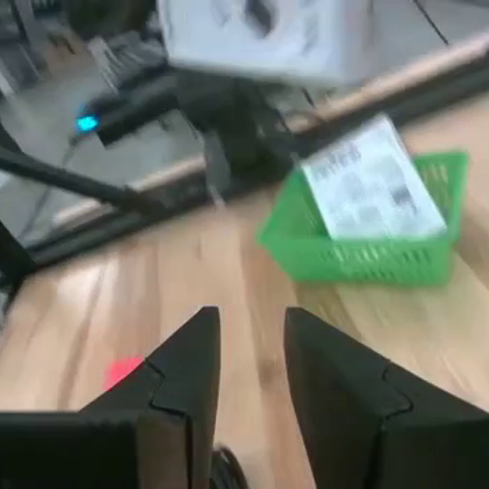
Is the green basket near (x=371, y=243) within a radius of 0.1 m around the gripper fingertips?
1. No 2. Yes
1.
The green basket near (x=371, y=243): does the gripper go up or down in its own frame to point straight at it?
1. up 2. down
2.
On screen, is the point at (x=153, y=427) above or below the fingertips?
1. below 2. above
1.
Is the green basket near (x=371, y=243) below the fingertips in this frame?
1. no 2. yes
1.
